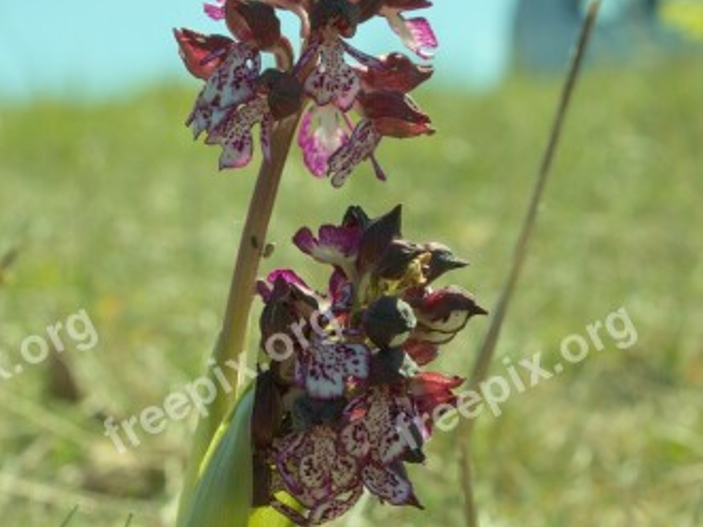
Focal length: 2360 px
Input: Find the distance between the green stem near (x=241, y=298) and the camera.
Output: approximately 61.3 cm
